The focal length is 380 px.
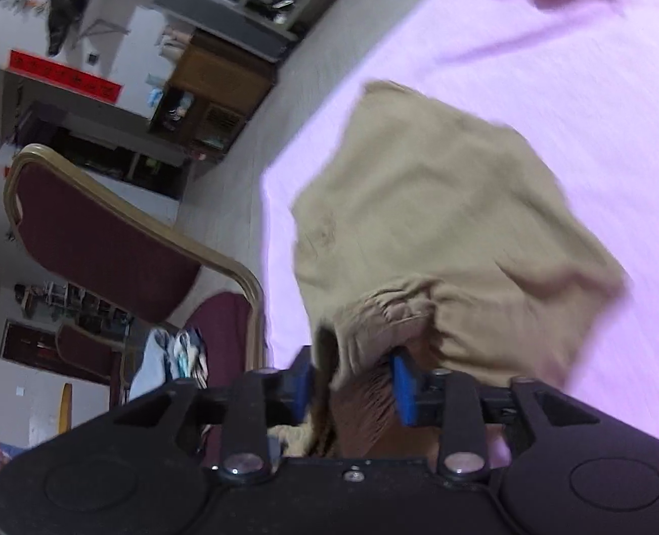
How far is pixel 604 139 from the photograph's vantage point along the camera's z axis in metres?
0.220

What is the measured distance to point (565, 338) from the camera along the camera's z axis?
0.210 metres

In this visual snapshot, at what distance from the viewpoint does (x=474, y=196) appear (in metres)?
0.285

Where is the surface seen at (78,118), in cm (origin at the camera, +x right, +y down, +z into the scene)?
(-250.2, -144.7, 288.7)

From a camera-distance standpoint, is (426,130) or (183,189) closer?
(426,130)

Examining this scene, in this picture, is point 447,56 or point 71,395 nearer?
point 447,56

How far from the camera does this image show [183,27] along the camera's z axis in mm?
1885

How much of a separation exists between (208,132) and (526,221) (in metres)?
2.520

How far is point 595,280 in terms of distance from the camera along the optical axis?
0.659 ft

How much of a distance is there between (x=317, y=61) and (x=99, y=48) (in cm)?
163.5

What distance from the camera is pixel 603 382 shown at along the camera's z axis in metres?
0.189

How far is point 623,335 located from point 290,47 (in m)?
2.495

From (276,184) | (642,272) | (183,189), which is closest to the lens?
(642,272)

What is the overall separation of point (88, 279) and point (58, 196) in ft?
0.767

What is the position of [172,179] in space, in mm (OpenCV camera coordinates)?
(-1763, -980, 3878)

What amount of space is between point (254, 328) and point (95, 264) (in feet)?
1.151

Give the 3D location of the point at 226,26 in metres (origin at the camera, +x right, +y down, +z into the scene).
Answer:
(-0.653, -1.456, 1.888)

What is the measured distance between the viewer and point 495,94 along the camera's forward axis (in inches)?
12.58

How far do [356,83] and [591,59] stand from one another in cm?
38.5

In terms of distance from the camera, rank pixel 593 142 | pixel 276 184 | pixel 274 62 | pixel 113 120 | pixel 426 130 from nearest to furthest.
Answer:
pixel 593 142 → pixel 426 130 → pixel 276 184 → pixel 274 62 → pixel 113 120

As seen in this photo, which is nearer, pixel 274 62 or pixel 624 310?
pixel 624 310

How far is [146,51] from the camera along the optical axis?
204.7 centimetres

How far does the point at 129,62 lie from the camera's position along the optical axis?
6.861 feet
